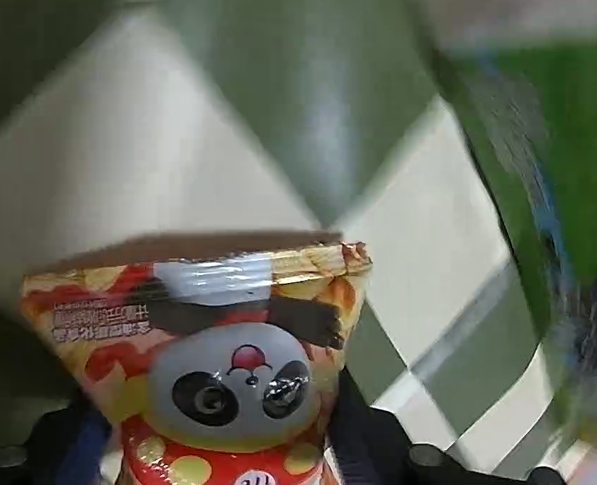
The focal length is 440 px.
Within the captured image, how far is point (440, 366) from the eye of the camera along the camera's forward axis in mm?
185

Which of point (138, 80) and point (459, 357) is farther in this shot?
point (459, 357)

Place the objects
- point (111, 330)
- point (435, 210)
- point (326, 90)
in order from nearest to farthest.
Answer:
point (111, 330), point (326, 90), point (435, 210)

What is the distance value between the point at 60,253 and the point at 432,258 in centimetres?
12.8

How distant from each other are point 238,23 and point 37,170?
0.212 ft

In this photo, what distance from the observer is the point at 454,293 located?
0.574ft

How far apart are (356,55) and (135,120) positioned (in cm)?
6.9

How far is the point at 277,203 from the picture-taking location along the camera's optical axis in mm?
125

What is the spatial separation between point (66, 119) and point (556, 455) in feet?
1.45

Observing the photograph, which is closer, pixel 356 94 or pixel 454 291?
pixel 356 94

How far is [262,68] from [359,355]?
0.10m

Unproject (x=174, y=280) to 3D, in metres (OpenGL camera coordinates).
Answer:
(-0.029, -0.009, -0.098)

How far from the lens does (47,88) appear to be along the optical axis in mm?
88

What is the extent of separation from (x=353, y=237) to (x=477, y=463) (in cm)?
19.5

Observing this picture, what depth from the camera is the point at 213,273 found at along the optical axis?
10.1 cm

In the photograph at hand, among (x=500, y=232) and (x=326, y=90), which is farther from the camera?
(x=500, y=232)

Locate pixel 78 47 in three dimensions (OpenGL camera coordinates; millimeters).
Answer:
(-51, 48, -88)

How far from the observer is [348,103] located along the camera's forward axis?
0.418 feet

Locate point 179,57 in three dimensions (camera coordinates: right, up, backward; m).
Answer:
(-0.028, 0.047, -0.100)

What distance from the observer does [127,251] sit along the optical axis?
0.11 meters

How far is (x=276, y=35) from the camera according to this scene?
4.39 inches

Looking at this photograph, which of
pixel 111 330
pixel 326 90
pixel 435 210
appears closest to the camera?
pixel 111 330

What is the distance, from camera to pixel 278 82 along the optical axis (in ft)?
0.38
